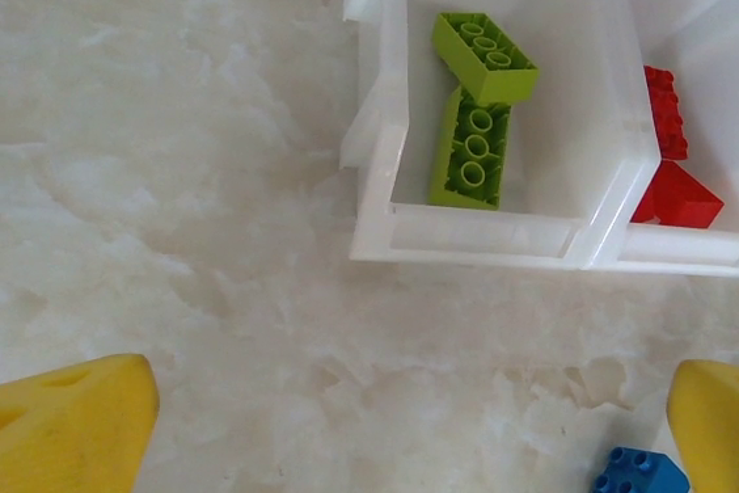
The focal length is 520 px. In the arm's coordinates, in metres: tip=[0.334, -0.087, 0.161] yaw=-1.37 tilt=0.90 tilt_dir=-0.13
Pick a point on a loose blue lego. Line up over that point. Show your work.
Loose blue lego: pixel (638, 480)
Where the gripper would land: (279, 392)
Gap right in the picture ≈ 0.164 m
Gap up in the picture ≈ -0.036 m
Picture right, in the arm's axes = (cos(yaw), sin(yaw)) = (cos(-1.37), sin(-1.37)) = (0.199, -0.980)
Picture up, in the arm's axes = (-sin(yaw), cos(yaw)) = (0.980, 0.199)
Move = gap right * picture right + gap up * picture up = 0.164 * (0.199, -0.980) + (-0.036) * (0.980, 0.199) = (-0.003, -0.168) m
New position = tip + move = (0.334, -0.087) + (-0.003, -0.168) = (0.331, -0.255) m
Length of the move = sqrt((-0.003)^2 + (-0.168)^2) = 0.168 m
Lined up to begin with (within 0.02 m)? 0.168 >= 0.02, so no
